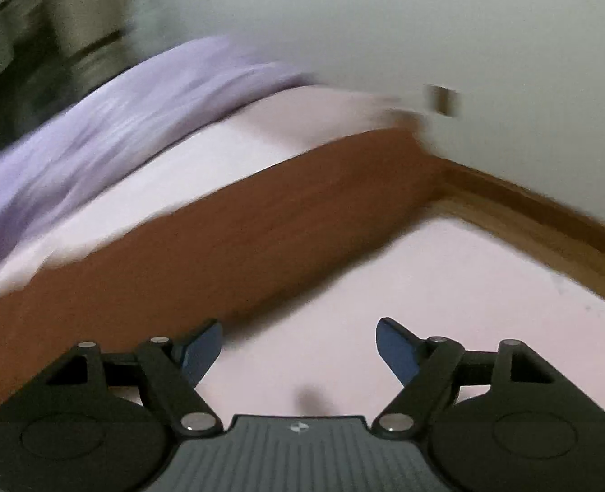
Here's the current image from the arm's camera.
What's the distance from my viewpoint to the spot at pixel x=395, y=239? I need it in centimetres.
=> 25.5 cm
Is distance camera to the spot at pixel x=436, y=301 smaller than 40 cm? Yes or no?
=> Yes
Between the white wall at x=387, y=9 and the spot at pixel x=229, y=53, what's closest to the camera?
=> The spot at pixel x=229, y=53
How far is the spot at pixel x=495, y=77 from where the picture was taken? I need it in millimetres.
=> 719 mm
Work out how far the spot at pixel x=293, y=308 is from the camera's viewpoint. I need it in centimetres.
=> 22.9 cm
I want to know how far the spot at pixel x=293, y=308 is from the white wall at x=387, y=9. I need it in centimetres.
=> 101.0 cm
